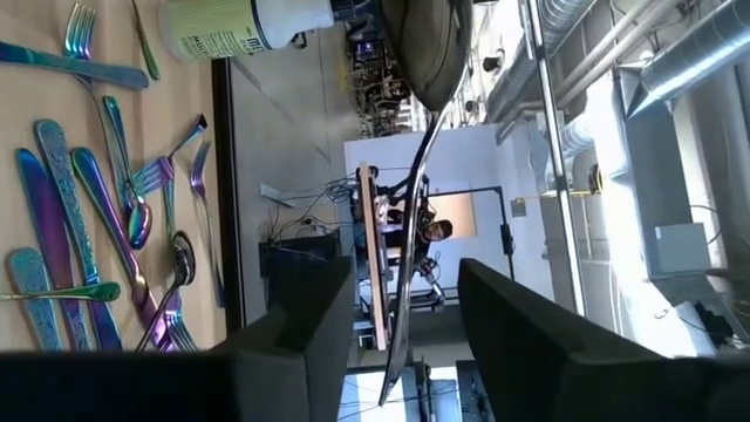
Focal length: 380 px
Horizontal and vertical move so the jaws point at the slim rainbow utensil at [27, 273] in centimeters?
left: 23.0; down: 6.7

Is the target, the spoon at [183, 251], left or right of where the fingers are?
left

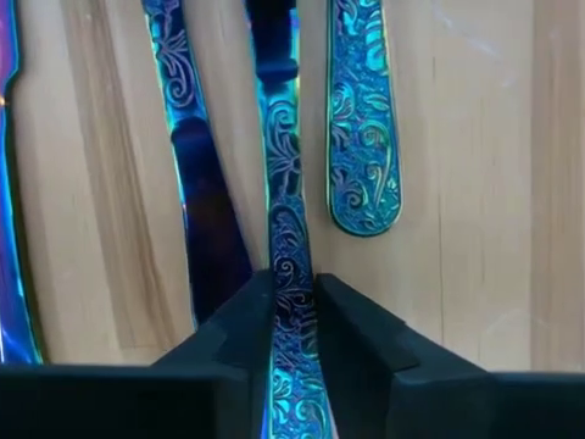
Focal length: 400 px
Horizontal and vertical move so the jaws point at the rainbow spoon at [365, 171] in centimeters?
right: 1.6; up: 3.4

